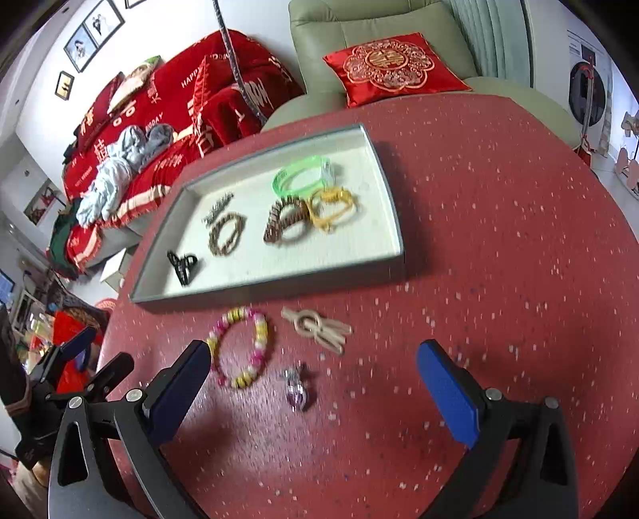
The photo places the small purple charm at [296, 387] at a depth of 6 inches.
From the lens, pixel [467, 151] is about 9 inches away.
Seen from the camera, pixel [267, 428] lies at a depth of 6 inches.
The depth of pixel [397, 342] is 6 inches.
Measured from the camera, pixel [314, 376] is 6 inches away.
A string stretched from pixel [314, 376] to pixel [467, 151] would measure 12 inches.
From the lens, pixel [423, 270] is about 7 inches away.
